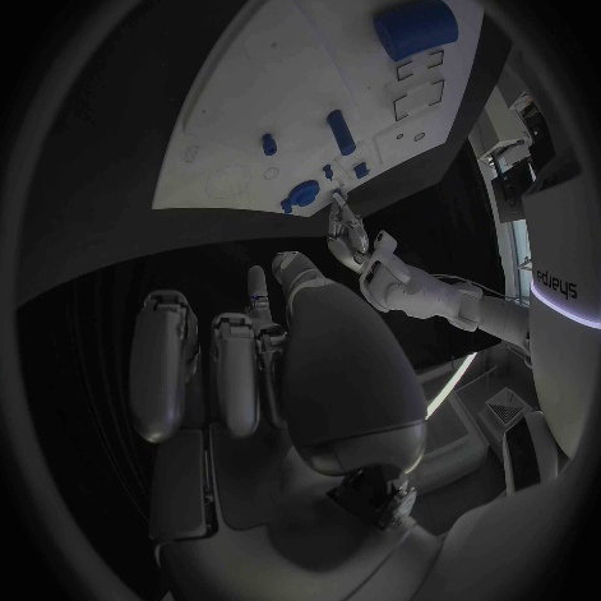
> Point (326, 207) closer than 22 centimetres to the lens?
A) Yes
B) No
B)
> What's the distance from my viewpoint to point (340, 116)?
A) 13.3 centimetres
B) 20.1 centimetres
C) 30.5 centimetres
A)
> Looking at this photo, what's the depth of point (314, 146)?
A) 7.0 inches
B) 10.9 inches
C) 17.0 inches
A)
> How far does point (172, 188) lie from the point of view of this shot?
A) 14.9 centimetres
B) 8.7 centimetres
A)
